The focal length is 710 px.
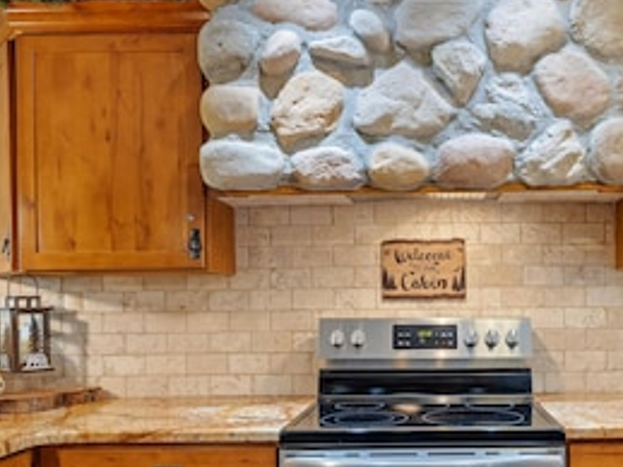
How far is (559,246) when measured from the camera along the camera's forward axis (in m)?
2.62

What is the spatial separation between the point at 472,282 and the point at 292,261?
2.30 ft

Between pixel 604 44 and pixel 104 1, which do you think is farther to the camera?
pixel 104 1

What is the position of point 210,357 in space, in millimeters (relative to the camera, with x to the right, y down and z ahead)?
(-374, 490, 2816)

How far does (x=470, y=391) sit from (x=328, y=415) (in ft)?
1.87

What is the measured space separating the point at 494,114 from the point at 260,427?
1.21 metres

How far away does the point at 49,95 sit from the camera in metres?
2.66

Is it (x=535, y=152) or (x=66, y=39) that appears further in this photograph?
(x=66, y=39)

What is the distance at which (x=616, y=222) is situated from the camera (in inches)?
99.2

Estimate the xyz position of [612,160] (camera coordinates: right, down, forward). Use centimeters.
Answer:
(96, -23, 217)

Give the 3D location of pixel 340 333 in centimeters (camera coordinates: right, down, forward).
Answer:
(12, 37, 260)

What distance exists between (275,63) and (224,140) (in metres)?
0.29

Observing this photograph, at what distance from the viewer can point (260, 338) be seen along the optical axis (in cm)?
279

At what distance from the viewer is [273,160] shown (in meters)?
2.35

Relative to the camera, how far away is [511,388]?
247 centimetres

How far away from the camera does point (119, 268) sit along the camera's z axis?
2570 mm

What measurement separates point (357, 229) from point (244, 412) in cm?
83

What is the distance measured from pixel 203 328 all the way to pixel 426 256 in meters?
0.91

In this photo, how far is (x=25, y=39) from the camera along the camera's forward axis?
2.68 m

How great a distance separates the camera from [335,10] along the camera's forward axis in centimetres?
238
